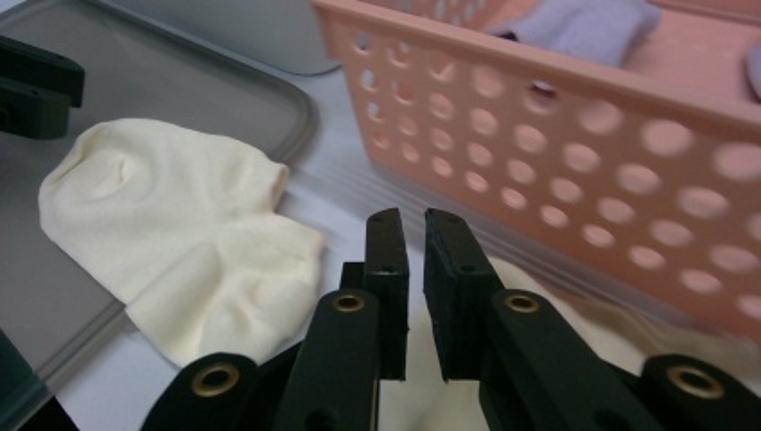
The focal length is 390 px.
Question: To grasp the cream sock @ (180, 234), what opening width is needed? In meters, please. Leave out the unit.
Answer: 0.080

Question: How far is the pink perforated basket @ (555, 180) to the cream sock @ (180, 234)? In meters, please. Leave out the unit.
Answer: 0.141

